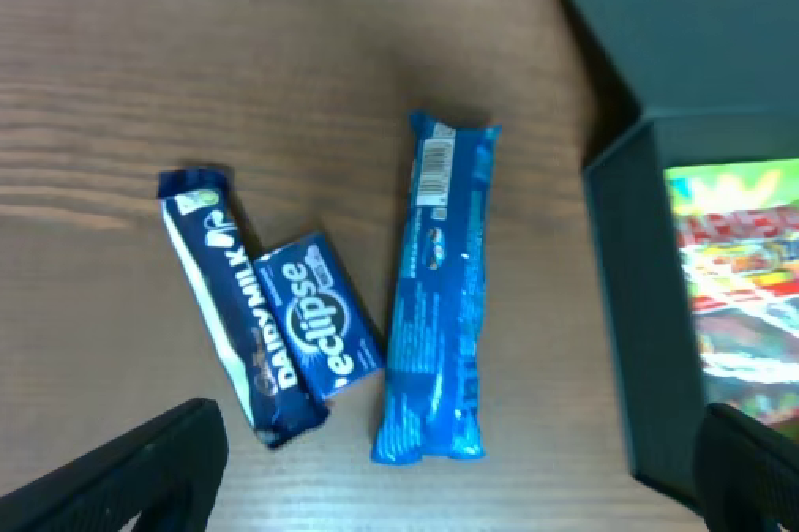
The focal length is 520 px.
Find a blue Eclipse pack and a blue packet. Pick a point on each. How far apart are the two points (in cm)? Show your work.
Blue Eclipse pack: at (322, 321), depth ≈ 25.6 cm
Blue packet: at (431, 381), depth ≈ 24.4 cm
Gap in the image plane ≈ 6.1 cm
Depth gap = 25.6 − 24.4 = 1.2 cm
Total distance = √(gap in the image plane² + depth gap²) = √(6.1² + 1.2²) = 6.2 cm
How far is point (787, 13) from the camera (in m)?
0.316
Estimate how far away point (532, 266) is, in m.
0.303
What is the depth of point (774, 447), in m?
0.074
